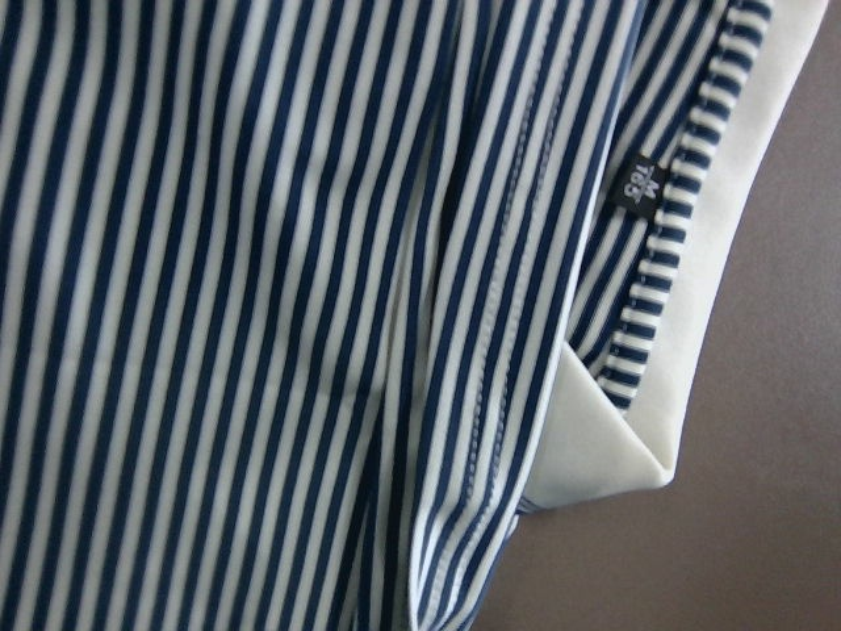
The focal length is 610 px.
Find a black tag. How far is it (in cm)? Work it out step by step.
Location: (637, 187)
Edge pixels: (628, 210), (652, 162)
Apparent size = √((652 - 628)² + (210 - 162)²) = 54 px
Real size ≈ 1.4 cm
Depth = focal length · real size / apparent size = 610 · 1.4 / 54 = 15.8 cm
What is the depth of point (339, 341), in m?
0.145
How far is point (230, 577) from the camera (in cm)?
15.1
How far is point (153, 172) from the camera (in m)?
0.131
